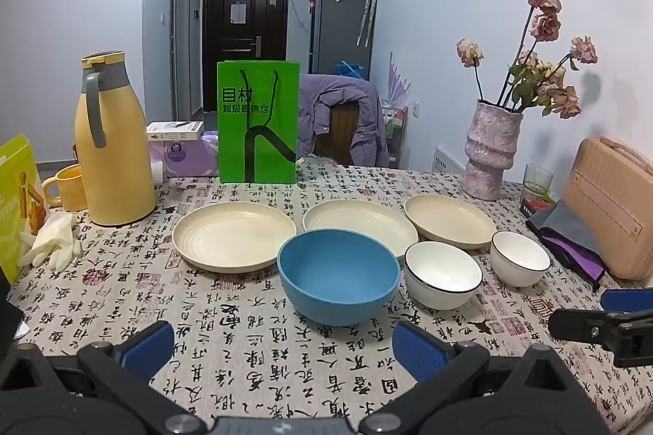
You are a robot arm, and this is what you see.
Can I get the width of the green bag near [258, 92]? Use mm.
172 millimetres wide.
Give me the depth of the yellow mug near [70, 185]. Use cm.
That's 61.6 centimetres.
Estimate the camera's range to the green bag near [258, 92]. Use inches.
26.6 inches from the camera.
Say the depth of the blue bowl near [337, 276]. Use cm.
The blue bowl near [337, 276] sits about 47.2 centimetres away.
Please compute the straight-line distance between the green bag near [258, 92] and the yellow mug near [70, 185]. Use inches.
Around 17.6 inches.
